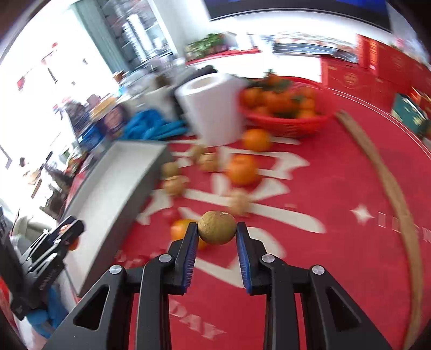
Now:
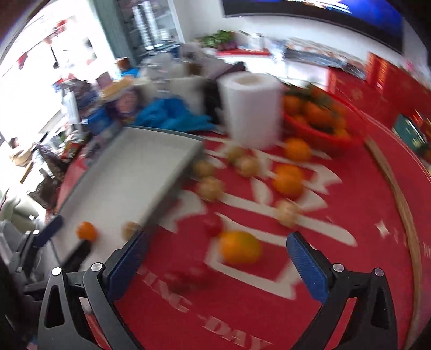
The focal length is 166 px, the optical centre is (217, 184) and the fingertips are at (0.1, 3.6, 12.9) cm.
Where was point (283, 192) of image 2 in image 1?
[237, 182]
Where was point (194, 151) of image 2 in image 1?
[156, 156]
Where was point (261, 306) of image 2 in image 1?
[212, 291]
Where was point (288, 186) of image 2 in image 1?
[240, 176]
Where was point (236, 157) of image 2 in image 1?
[198, 155]
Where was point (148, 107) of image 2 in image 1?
[131, 120]
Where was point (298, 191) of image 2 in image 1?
[254, 180]
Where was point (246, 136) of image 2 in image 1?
[210, 134]
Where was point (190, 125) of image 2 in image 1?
[163, 132]
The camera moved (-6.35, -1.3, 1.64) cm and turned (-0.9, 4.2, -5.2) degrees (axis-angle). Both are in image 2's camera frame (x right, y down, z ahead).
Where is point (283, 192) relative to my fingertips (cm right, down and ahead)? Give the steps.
Match in image 1: (237, 182)
Lens distortion: small
With the camera's turn undone = (237, 182) rotated by (0.9, -4.2, 5.2) degrees = (225, 181)
Parallax in x = 225 - 283 = -58 px
Pixels from centre = 225 - 217 = 8 px
Depth = (focal length * move right - pixels from centre * move ahead) / parallax = (166 * (-6.35) - 8 * 1.64) / (-58) = (-1054.1 - 13.12) / (-58) = -1067.22 / (-58) = 18.4 cm
Right of the camera ≈ 7.8 cm
Down from the camera ≈ 1.0 cm
From the fingertips = (right, down, depth) - fingertips = (7.8, 1.0, 18.4) - (0.1, 3.6, 12.9) = (7.7, -2.6, 5.5) cm
Would the fingertips close on that exact spot? no
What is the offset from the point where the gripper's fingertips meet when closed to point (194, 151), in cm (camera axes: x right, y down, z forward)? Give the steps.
Match in image 1: (156, 156)
Lens distortion: small
With the camera's turn undone = (156, 156) rotated by (0.9, -4.2, 5.2) degrees = (145, 146)
Parallax in x = 145 - 194 = -49 px
Pixels from centre = 145 - 217 = -72 px
Depth = (focal length * move right - pixels from centre * move ahead) / parallax = (166 * (-6.35) - (-72) * 1.64) / (-49) = (-1054.1 - (-118.08)) / (-49) = -936.02 / (-49) = 19.1 cm
Right of the camera = (x - centre x) * depth / focal length = (194 - 217) * 19.1 / 166 = -2.6 cm
Down from the camera = (y - centre y) * depth / focal length = (151 - 184) * 19.1 / 166 = -3.8 cm
From the fingertips = (right, down, depth) - fingertips = (-2.6, -3.8, 19.1) - (0.1, 3.6, 12.9) = (-2.7, -7.4, 6.2) cm
Would the fingertips close on that exact spot? no
